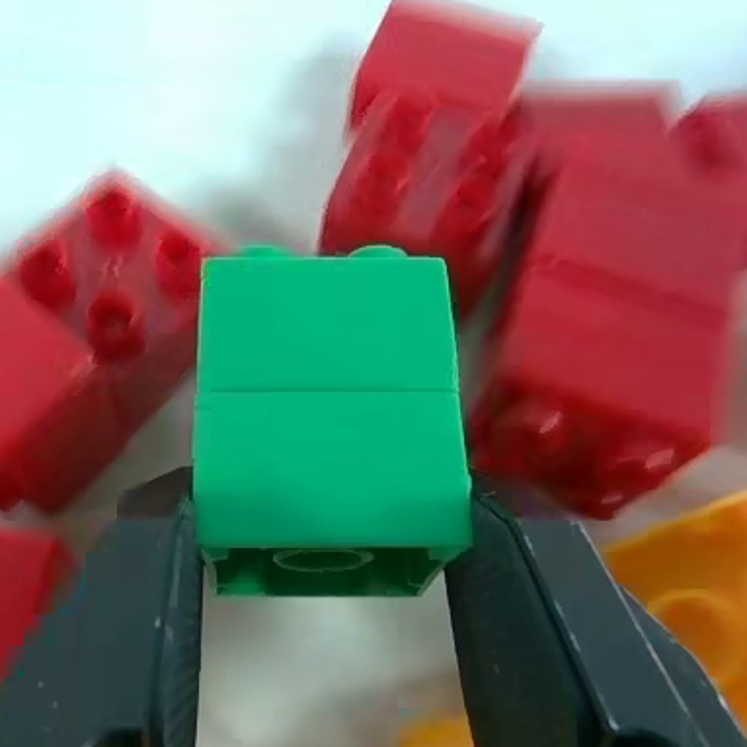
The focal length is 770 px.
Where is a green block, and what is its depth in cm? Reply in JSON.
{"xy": [328, 424], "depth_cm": 8.8}
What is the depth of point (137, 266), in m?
0.129
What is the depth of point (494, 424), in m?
0.121
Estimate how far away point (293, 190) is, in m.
0.153
